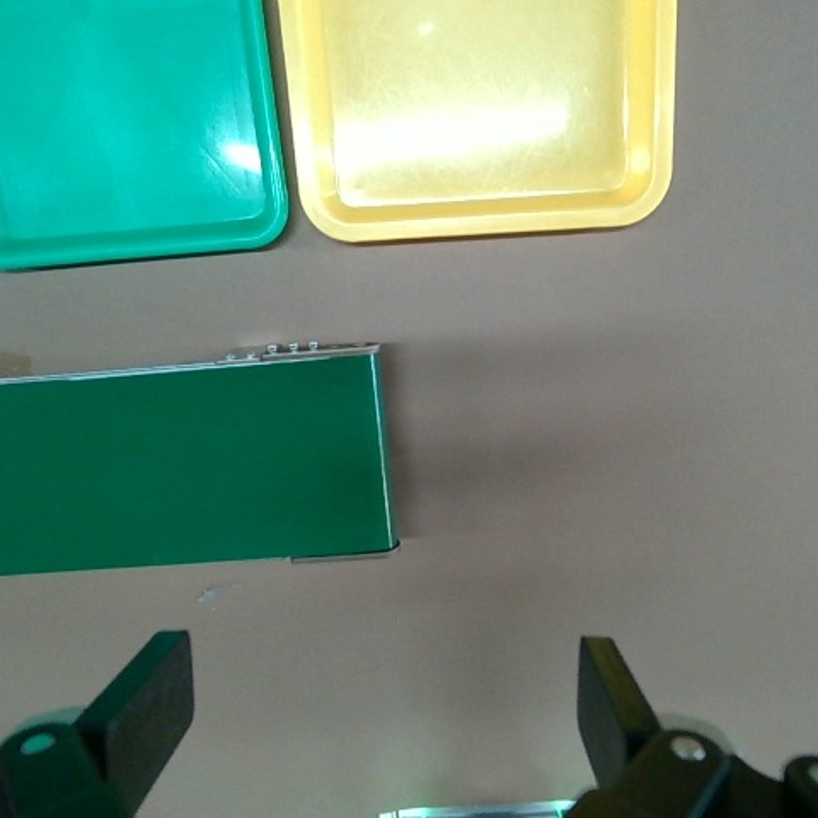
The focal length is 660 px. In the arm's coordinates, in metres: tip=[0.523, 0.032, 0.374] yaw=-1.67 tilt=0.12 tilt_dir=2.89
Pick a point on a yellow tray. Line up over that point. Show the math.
Yellow tray: pixel (452, 118)
Going straight down, the gripper lands at: (425, 377)
Offset right in the image: about 0.022 m
Offset up in the image: about 0.195 m
Image right, in the arm's axes = (cos(yaw), sin(yaw)) = (cos(-1.67), sin(-1.67)) = (-0.099, -0.995)
Image up, in the arm's axes = (-sin(yaw), cos(yaw)) = (0.995, -0.099)
Move = offset right * image right + offset up * image up = 0.022 * (-0.099, -0.995) + 0.195 * (0.995, -0.099) = (0.192, -0.041) m
Target = tip + move = (0.523, 0.032) + (0.192, -0.041) = (0.715, -0.009) m
Distance to move = sqrt(0.192^2 + (-0.041)^2) = 0.196 m
Already lined up (within 0.02 m)? 0.196 >= 0.02, so no
